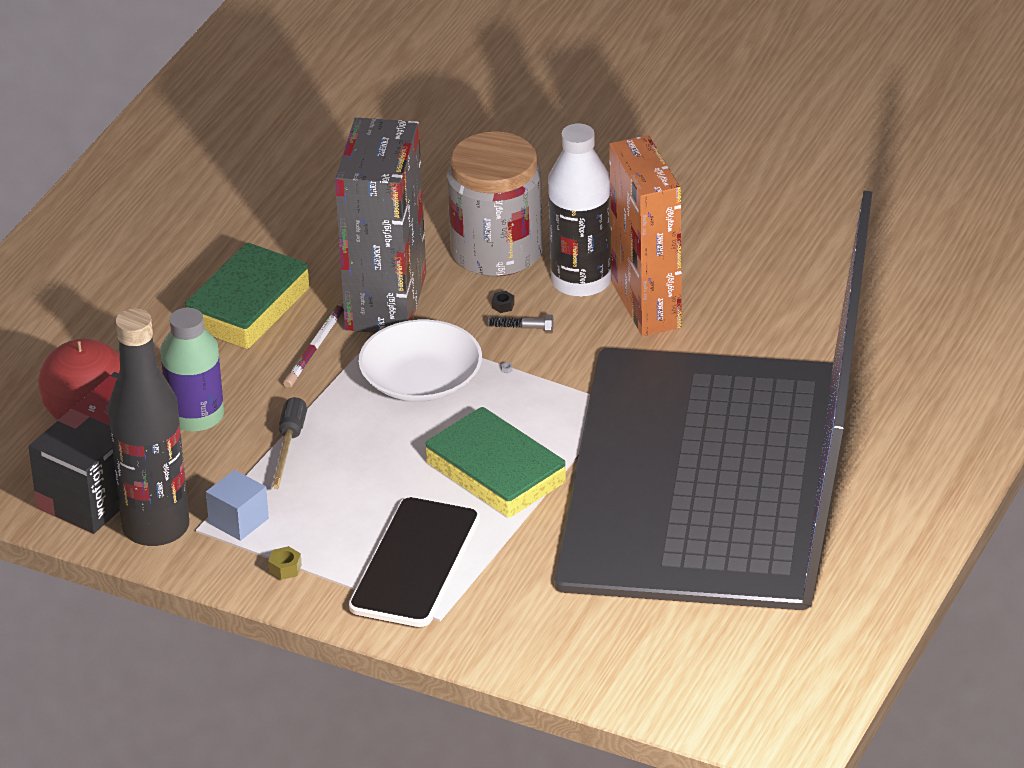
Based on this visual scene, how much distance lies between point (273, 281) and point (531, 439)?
1.101 ft

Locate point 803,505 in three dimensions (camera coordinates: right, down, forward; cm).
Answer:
(25.6, 10.7, 371.8)

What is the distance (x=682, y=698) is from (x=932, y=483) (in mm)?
354

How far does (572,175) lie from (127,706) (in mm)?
1173

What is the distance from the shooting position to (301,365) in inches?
153.31

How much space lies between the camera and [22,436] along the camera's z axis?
3839 mm

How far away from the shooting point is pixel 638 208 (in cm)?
383.7

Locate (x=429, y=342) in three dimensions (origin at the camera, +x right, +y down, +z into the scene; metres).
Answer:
(-0.076, -0.038, 3.908)

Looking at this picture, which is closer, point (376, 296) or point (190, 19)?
point (376, 296)

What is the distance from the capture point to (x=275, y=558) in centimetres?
368.1

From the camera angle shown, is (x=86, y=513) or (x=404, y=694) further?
(x=404, y=694)

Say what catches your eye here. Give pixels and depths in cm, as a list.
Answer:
- screwdriver [289, 431]: 380.9 cm
- bottle [146, 439]: 364.0 cm

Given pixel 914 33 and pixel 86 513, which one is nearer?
pixel 86 513

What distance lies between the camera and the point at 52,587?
496.1 centimetres

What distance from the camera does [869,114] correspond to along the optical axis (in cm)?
418.5

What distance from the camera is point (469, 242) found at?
397.7cm

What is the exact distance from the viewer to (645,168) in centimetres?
385.3

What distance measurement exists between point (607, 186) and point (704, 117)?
0.30 m
